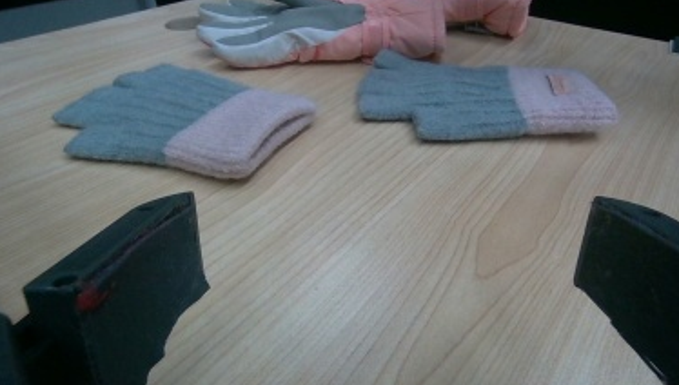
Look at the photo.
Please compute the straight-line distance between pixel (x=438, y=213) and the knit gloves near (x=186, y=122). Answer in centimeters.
~15.6 centimeters

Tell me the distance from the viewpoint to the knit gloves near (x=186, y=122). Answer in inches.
~9.3 inches

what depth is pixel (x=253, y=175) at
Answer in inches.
~8.4 inches

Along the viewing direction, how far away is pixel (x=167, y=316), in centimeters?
~7.9 centimeters

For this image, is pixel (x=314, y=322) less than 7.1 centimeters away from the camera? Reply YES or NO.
NO

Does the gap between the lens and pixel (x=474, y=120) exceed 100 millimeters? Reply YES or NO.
YES

